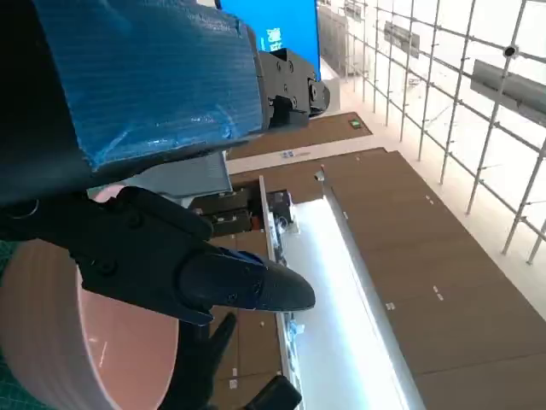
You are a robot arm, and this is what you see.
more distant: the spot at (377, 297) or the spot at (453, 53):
the spot at (453, 53)
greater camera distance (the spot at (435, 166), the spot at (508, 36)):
the spot at (435, 166)
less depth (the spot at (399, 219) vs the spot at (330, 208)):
the spot at (399, 219)
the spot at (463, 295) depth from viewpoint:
2.24 metres
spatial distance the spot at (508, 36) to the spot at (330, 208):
2.12 metres
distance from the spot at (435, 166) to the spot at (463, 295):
1.92 metres
